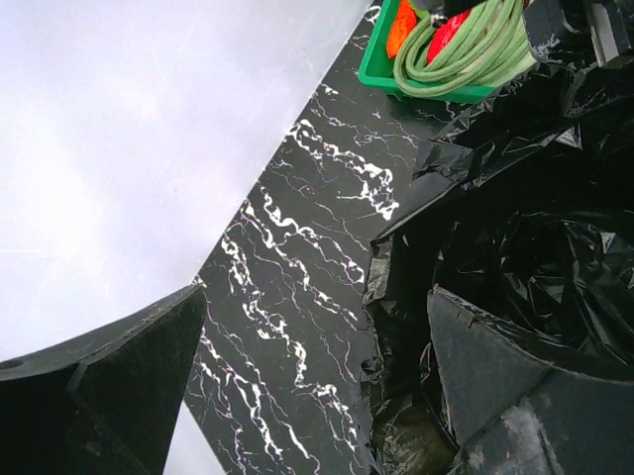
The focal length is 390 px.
Operator: Which is closer to the camera if you compare the spot at pixel [337, 236] and the spot at pixel [467, 153]?
[A] the spot at pixel [467, 153]
[B] the spot at pixel [337, 236]
Robot: A
Operator: Which is closer to the camera if you compare the spot at pixel [116, 333] and the spot at pixel [286, 57]?
[A] the spot at pixel [116, 333]
[B] the spot at pixel [286, 57]
Robot: A
Operator: Which is closer to the camera if you compare the spot at pixel [402, 178] and the spot at pixel [93, 116]?
[A] the spot at pixel [402, 178]
[B] the spot at pixel [93, 116]
Robot: B
